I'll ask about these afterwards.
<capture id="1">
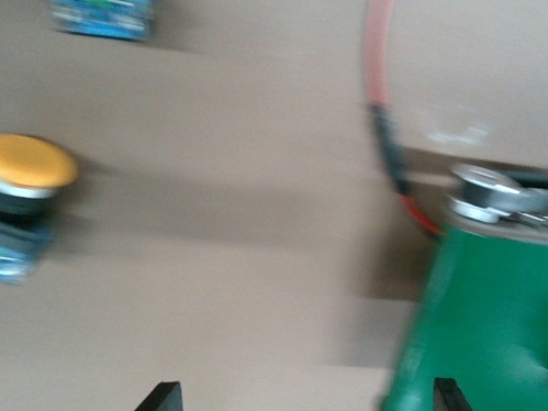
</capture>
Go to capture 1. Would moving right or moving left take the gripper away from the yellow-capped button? right
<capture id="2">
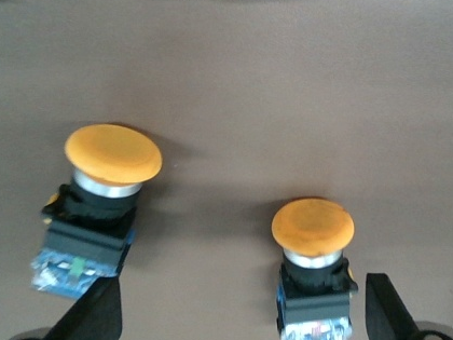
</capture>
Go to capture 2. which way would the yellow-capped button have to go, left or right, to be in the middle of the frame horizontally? left
